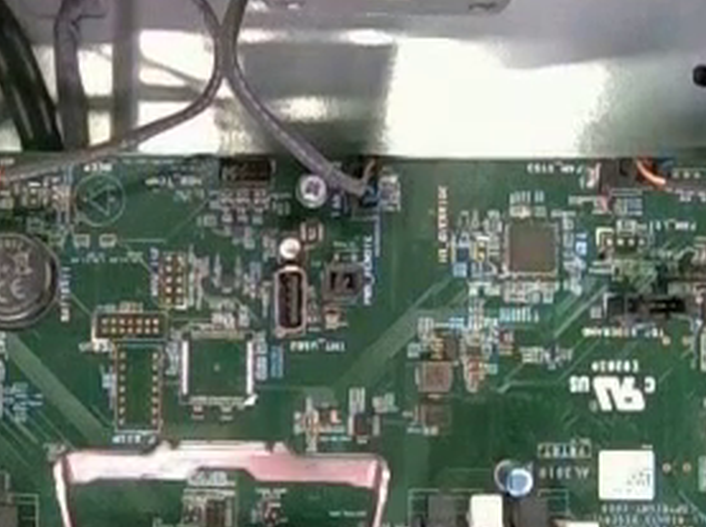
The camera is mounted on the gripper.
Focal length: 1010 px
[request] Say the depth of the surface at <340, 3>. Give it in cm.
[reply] 17.0
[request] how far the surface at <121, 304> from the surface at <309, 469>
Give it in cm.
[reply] 5.9
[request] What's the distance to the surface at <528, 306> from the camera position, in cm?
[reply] 24.4
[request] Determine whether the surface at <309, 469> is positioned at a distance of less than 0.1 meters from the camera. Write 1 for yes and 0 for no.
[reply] 0
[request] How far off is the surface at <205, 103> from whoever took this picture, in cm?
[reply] 22.0
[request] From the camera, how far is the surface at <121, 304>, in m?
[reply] 0.233
